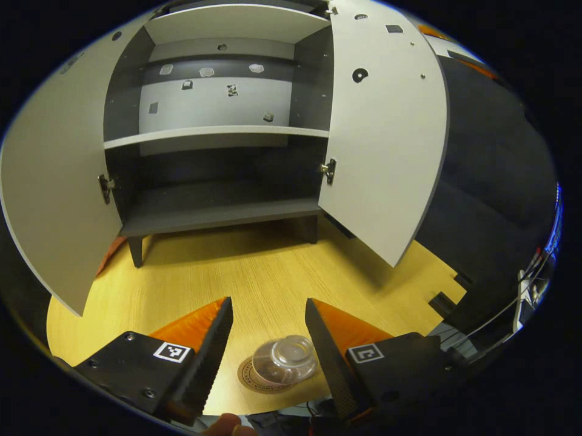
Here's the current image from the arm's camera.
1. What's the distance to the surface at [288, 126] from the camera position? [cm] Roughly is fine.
58 cm
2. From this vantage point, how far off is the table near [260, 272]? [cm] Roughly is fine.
36 cm
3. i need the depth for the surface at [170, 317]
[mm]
235 mm
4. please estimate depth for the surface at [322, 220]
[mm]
556 mm
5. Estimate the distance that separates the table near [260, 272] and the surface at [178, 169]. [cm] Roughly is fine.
40 cm
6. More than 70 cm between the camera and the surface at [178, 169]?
No
